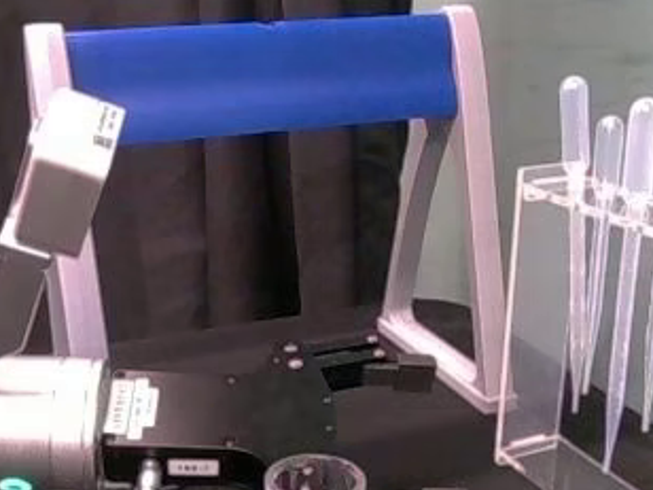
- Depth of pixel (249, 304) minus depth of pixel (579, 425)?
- 0.521 m
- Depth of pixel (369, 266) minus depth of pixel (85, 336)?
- 0.443 m
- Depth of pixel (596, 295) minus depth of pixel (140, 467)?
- 0.157 m
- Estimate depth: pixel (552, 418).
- 0.558 m
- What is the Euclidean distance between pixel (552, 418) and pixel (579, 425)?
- 0.027 m
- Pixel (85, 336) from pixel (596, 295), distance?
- 0.307 m
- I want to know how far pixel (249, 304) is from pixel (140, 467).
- 0.755 m
